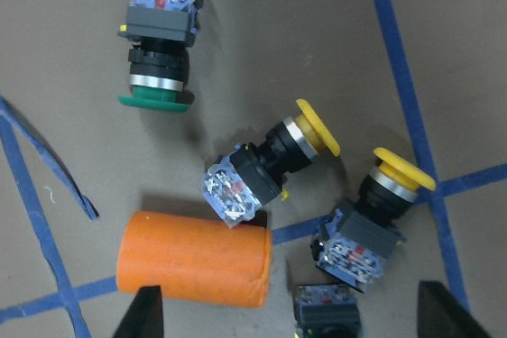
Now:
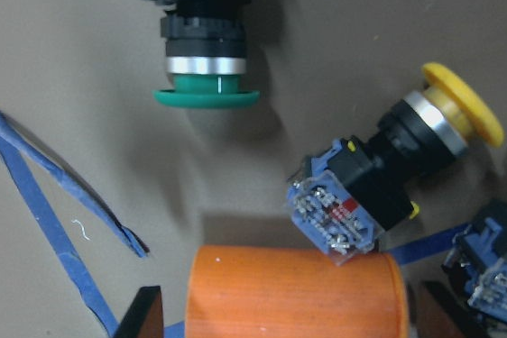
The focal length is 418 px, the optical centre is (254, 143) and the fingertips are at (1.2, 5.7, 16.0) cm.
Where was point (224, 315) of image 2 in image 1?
[145, 252]
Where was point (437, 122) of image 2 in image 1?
[298, 136]
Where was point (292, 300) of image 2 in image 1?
[194, 246]
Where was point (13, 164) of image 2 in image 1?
[6, 139]
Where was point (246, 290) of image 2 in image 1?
[164, 237]
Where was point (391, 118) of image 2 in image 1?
[273, 132]
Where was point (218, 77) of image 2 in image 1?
[163, 91]
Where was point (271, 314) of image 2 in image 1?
[179, 254]
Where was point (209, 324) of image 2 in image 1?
[134, 259]
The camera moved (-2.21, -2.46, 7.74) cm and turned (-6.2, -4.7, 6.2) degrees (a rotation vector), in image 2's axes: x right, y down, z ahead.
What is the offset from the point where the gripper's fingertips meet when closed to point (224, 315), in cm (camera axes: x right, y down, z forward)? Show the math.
In image 1: (145, 252)
Lens distortion: small
With the camera's turn undone = (145, 252) rotated by (6.2, 4.7, -6.2) degrees = (192, 212)
Disparity in y = 212 − 315 = -103 px
Pixels from centre = 212 − 143 = 69 px
Depth = (focal length × move down − pixels from centre × move ahead) / disparity = (418 × (-2.46) − 69 × 7.74) / (-103) = (-1028.28 − 534.06) / (-103) = -1562.34 / (-103) = 15.2 cm
Right of the camera = (x − centre x) × depth / focal length = (224 − 254) × 15.2 / 418 = -1.1 cm
Down from the camera = (y − centre y) × depth / focal length = (315 − 143) × 15.2 / 418 = 6.3 cm
Offset = (right, down, depth) − fingertips = (-1.1, 6.3, 15.2) − (1.2, 5.7, 16.0) = (-2.3, 0.6, -0.8) cm
Between the fingers? maybe
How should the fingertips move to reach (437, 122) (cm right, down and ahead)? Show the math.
In image 1: (298, 136)
Lens distortion: small
With the camera's turn undone = (298, 136) rotated by (6.2, 4.7, -6.2) degrees = (330, 83)
Disparity in x = 330 − 437 = -107 px
Pixels from centre = 330 − 254 = 76 px
Depth = (focal length × move right − pixels from centre × move ahead) / disparity = (418 × (-2.21) − 76 × 7.74) / (-107) = (-923.78 − 588.24) / (-107) = -1512.02 / (-107) = 14.1 cm
Right of the camera = (x − centre x) × depth / focal length = (437 − 254) × 14.1 / 418 = 6.2 cm
Down from the camera = (y − centre y) × depth / focal length = (122 − 143) × 14.1 / 418 = -0.7 cm
Offset = (right, down, depth) − fingertips = (6.2, -0.7, 14.1) − (1.2, 5.7, 16.0) = (5.0, -6.4, -1.9) cm
Between the fingers? no
